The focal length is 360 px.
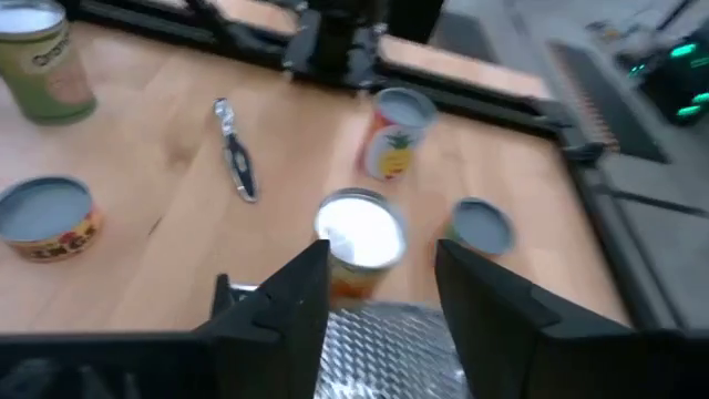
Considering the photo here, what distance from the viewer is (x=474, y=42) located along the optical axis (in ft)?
9.315

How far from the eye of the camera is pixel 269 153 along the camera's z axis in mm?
410

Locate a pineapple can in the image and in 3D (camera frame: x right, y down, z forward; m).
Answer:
(393, 133), at (0.041, -0.066, 0.368)

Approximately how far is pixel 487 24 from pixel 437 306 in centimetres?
344.1

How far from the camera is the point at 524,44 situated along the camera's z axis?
3099 mm

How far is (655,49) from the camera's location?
3.377 metres

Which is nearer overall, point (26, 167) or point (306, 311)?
point (306, 311)

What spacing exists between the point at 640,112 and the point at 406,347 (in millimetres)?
3453

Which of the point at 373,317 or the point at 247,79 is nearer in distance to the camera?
the point at 373,317

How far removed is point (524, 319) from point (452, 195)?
0.383 m

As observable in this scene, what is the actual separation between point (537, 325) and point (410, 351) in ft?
0.666

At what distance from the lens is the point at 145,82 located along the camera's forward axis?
43.7 cm

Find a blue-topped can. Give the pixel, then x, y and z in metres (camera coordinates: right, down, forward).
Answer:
[482,226], at (0.121, 0.027, 0.339)

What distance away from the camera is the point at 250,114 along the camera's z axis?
0.442 meters

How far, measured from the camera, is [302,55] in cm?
50.6

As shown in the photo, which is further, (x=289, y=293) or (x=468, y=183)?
(x=468, y=183)

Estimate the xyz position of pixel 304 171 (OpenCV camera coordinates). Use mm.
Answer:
(-56, -30, 404)

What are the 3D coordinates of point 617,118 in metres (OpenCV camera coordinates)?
(1.941, -0.586, 2.622)

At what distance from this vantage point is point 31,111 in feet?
1.153
